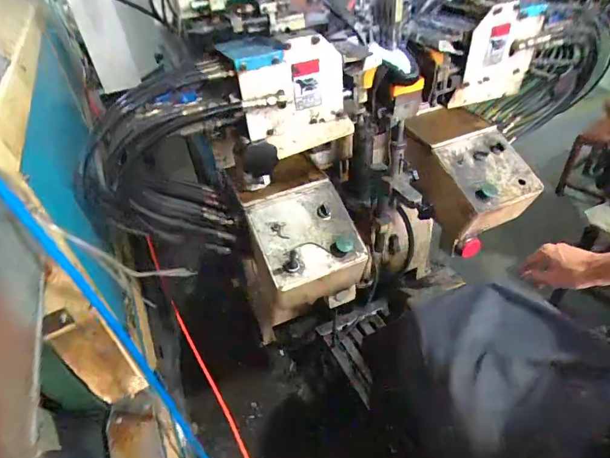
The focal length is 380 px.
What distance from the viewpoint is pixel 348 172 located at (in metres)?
1.233

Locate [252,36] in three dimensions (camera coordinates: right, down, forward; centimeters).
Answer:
(-9.3, -34.5, 67.3)

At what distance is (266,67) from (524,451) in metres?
0.699

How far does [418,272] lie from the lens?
71.31 inches

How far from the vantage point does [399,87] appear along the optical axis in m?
0.788

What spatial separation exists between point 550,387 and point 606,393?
6.1cm

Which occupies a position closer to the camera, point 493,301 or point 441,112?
point 493,301

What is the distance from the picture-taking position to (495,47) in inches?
34.02

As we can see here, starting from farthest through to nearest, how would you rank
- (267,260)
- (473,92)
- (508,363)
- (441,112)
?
1. (441,112)
2. (473,92)
3. (267,260)
4. (508,363)

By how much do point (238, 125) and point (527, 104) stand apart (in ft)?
3.182

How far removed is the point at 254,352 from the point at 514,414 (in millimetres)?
1104

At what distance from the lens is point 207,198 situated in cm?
90.7

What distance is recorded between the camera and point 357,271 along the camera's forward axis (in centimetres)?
89.9

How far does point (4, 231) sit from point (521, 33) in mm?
1046

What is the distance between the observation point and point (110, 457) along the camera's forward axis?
618mm

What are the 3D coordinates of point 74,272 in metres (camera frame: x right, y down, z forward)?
(-0.259, 0.049, 0.421)

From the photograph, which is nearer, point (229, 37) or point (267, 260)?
point (229, 37)

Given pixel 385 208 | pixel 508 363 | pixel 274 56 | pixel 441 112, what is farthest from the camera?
pixel 441 112

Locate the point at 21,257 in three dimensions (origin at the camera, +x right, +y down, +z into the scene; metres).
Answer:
(-0.296, 0.030, 0.393)

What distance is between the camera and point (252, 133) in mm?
712

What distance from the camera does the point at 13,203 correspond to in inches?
14.74

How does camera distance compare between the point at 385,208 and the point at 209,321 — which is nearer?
the point at 385,208

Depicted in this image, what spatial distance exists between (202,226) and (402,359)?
2.611ft
